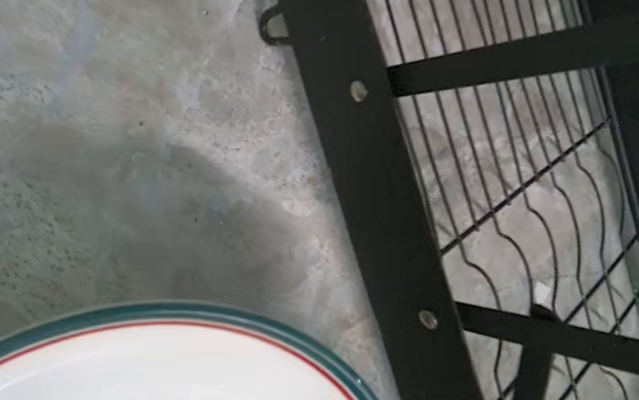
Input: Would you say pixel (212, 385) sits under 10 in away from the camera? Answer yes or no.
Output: Yes
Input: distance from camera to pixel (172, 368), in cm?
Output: Roughly 17.5 cm
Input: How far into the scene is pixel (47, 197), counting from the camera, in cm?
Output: Roughly 20.2 cm
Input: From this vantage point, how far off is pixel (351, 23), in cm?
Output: Roughly 21.4 cm
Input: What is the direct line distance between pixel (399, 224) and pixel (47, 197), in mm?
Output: Roughly 140 mm
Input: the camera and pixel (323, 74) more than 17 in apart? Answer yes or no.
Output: No
